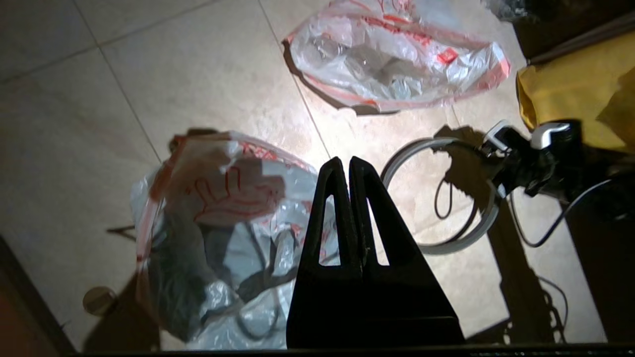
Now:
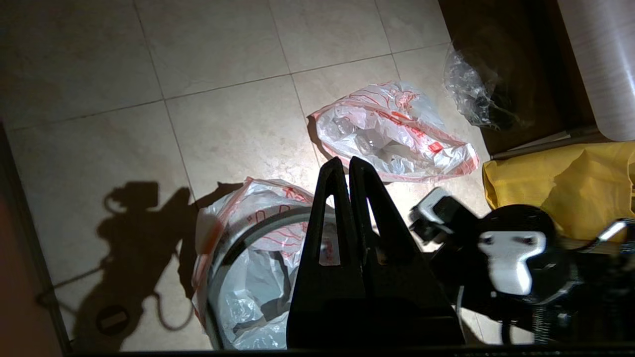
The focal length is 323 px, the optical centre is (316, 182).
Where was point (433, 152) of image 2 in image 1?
[445, 64]
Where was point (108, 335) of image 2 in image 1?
[99, 318]
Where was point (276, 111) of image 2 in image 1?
[240, 40]
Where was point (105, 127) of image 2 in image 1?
[37, 91]
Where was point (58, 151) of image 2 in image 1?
out of view
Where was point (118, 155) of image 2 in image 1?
[61, 123]
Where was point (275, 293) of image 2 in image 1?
[257, 265]
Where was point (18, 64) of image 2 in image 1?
out of view
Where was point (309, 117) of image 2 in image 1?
[284, 41]
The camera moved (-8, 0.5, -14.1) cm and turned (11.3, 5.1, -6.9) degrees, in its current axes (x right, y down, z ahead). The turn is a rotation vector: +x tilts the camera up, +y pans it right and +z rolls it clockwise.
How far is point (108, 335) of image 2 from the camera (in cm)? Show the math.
In image 1: (99, 318)
Lens distortion: small
With the camera's turn undone = (99, 318) rotated by (-11.3, -5.1, 6.9) degrees = (5, 379)
Disparity in x = 5 - 108 = -103 px
Pixels from centre = 5 - 316 = -311 px
Depth = (focal length * move right - pixels from centre * move ahead) / disparity = (323 * (-8) - (-311) * (-14.1)) / (-103) = (-2584 - 4385.1) / (-103) = -6969.1 / (-103) = 67.7 cm
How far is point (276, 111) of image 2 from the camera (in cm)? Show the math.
In image 1: (240, 40)
Lens distortion: small
With the camera's turn undone = (240, 40) rotated by (-11.3, -5.1, 6.9) degrees = (228, 99)
Disparity in x = 228 - 276 = -48 px
Pixels from centre = 228 - 316 = -88 px
Depth = (focal length * move right - pixels from centre * move ahead) / disparity = (323 * (-8) - (-88) * (-14.1)) / (-48) = (-2584 - 1240.8) / (-48) = -3824.8 / (-48) = 79.7 cm
